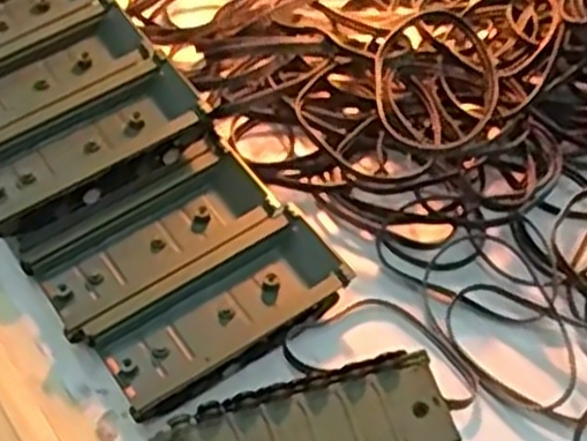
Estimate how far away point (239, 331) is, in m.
0.332
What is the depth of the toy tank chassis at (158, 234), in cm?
35.7
